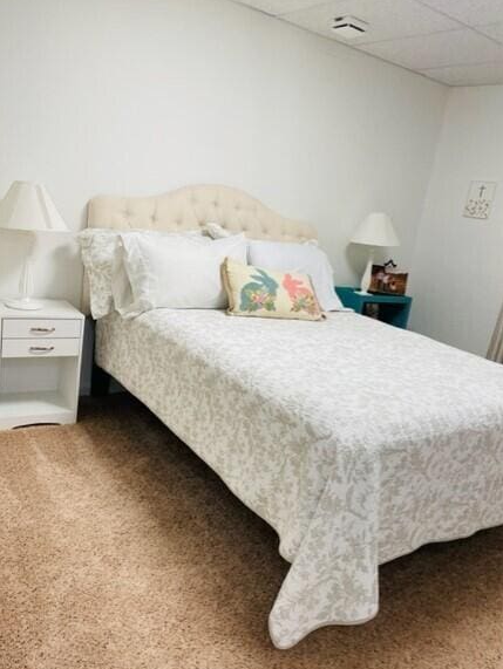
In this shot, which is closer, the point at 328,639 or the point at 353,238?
the point at 328,639

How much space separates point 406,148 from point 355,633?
3.45 metres

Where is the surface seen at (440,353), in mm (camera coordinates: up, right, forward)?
(-83, 836, 2540)

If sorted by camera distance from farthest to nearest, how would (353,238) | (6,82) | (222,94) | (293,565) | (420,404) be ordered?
(353,238) > (222,94) > (6,82) > (420,404) > (293,565)

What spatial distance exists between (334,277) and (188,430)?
7.24 ft

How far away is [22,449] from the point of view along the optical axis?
8.31 feet

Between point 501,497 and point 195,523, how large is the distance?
3.68ft

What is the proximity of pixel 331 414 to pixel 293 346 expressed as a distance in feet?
2.45

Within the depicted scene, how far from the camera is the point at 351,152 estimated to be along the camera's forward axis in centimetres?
392

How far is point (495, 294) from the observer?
4036 millimetres

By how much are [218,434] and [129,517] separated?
48 centimetres

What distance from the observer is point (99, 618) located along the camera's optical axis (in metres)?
1.62

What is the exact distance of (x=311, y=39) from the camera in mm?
3509

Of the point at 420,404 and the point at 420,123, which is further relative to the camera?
the point at 420,123

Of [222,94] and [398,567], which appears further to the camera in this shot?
[222,94]

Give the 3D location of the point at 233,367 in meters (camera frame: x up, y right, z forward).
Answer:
(-0.12, -0.06, 2.03)

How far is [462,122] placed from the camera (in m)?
4.22

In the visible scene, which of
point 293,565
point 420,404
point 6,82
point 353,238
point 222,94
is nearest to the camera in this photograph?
point 293,565

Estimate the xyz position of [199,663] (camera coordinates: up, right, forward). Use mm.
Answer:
(-877, -137, 1518)

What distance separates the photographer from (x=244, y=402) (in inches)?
74.8

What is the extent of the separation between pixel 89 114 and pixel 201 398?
1639mm

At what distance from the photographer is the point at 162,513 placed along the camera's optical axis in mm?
2203

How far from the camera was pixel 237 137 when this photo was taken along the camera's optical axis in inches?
134
